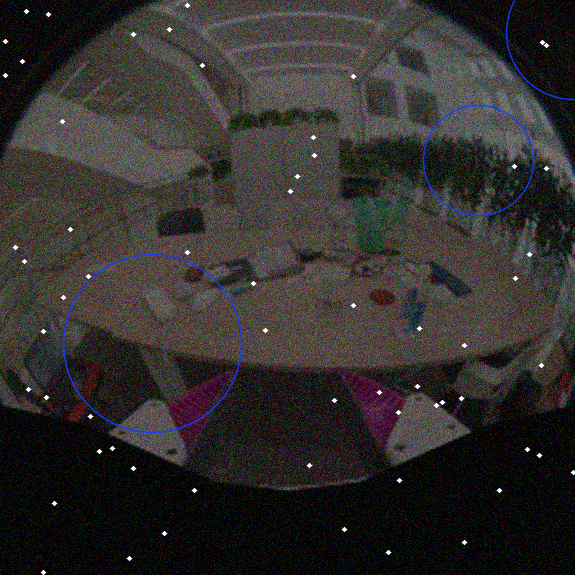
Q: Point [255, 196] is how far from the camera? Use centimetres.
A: 316.9
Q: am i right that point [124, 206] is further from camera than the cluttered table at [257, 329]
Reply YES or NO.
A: YES.
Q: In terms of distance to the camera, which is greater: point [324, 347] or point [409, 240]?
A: point [409, 240]
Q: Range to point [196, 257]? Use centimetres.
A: 108.5
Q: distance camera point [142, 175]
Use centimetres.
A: 328.6
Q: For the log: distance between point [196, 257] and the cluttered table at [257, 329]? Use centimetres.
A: 66.6
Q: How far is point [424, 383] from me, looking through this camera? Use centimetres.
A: 109.9
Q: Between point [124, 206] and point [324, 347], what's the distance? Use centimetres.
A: 458.6
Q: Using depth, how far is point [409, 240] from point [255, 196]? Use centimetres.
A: 257.0
